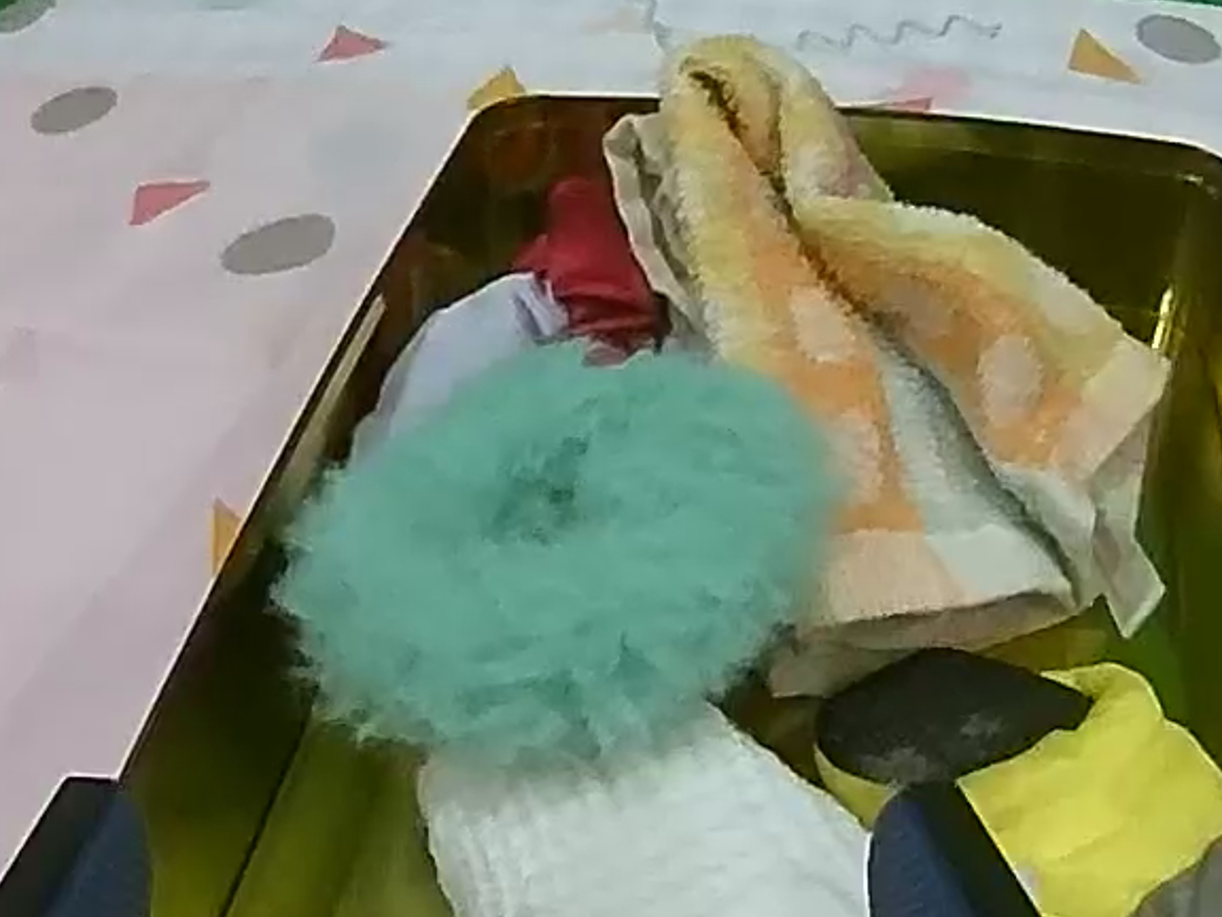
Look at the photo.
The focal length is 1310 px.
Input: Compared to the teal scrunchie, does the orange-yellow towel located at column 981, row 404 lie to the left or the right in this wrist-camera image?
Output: right
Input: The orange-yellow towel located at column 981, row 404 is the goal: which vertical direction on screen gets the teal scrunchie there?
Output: up
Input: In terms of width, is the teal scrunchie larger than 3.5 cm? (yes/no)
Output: Yes.
